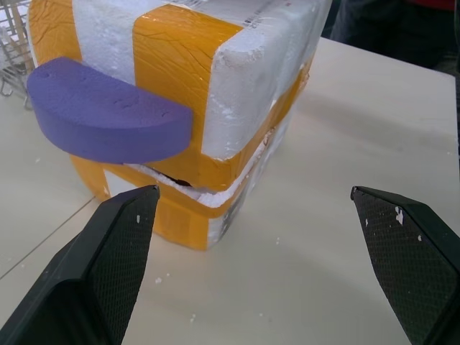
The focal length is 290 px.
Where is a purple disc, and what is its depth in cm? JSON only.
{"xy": [100, 114], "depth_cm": 12.7}
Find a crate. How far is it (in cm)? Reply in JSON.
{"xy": [180, 222], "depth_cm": 24.9}
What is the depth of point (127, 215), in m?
0.076
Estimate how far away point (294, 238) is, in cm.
30.5
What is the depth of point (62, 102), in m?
0.129
